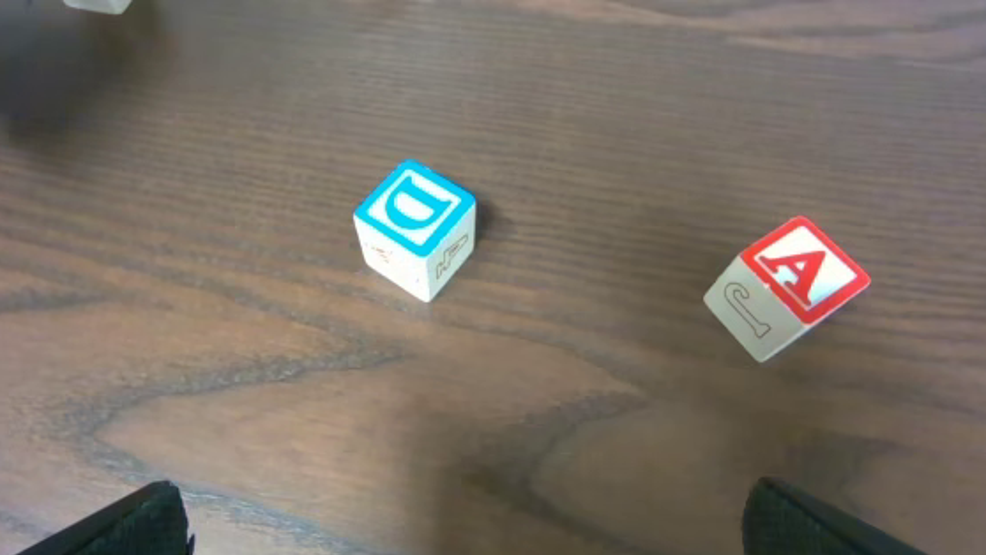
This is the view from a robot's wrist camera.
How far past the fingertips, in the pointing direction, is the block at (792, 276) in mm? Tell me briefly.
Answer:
91 mm forward.
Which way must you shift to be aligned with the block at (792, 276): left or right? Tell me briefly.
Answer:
Right, that's it.
